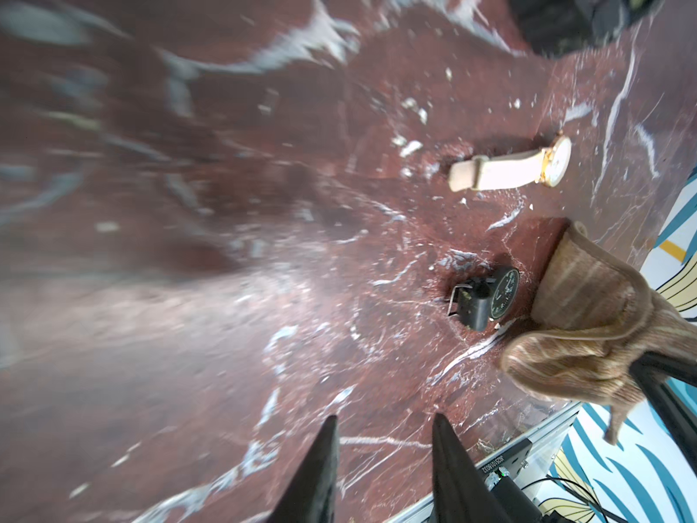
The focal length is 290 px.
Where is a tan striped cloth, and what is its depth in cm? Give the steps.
Pixel: (605, 320)
Edge pixels: (548, 395), (644, 280)
Size in the image = sqrt((644 - 548)^2 + (395 - 280)^2) = 150 px
Actual size: about 11.0 cm
Distance = focal length * actual size / size in the image = 290 * 11.0 / 150 = 21.3 cm
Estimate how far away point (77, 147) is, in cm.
8.1
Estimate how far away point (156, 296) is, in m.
0.105
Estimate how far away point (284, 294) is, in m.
0.133
